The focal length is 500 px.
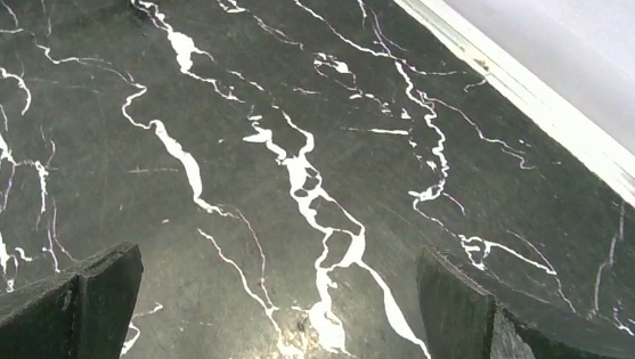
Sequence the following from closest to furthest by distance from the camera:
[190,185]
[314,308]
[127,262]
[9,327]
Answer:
[9,327], [127,262], [314,308], [190,185]

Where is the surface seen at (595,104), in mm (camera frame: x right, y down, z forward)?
(143, -39, 259)

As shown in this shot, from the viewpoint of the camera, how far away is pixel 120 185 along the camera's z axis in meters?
0.226

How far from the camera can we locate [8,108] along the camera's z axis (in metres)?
0.244

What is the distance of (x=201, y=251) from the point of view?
0.697 feet

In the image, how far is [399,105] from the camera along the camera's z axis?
248mm

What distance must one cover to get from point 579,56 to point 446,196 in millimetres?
109

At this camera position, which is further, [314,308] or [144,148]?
[144,148]

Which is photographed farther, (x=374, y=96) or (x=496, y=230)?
(x=374, y=96)

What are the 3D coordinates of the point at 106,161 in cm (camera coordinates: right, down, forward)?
(-10.0, -0.9, 23.1)

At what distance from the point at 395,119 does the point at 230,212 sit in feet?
0.302

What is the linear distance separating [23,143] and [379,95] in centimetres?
17.6

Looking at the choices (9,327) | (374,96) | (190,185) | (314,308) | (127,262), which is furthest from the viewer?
(374,96)

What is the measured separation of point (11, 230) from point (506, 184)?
0.739 ft

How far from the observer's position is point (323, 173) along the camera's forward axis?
0.230m

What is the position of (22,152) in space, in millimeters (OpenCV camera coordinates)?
(-143, -13, 233)

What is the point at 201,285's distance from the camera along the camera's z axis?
0.205 metres

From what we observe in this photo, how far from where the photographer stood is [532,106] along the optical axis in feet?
0.821

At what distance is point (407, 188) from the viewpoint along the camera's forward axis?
228 millimetres

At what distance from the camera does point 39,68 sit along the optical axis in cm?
25.5

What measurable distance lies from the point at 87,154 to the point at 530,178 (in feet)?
0.686

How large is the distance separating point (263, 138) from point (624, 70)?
178 mm

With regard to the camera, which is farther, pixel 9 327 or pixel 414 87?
pixel 414 87
